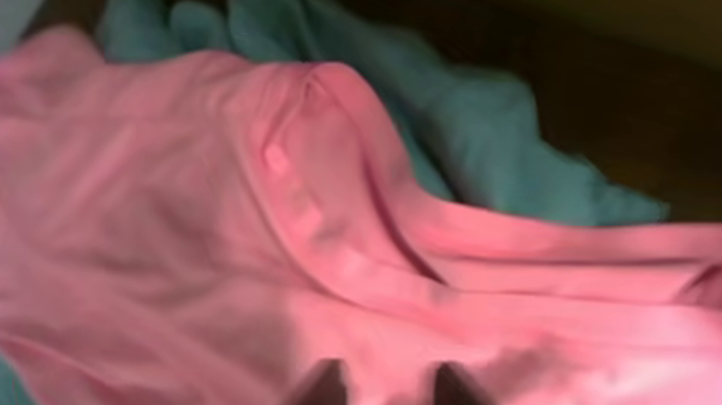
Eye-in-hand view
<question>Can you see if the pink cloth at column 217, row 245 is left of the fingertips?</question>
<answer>Yep.</answer>
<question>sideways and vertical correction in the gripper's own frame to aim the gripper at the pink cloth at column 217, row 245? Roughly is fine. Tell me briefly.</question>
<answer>Shift 10 cm left and 6 cm down.</answer>
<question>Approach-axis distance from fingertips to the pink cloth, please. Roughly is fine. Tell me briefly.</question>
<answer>Roughly 17 cm ahead of the tips.</answer>
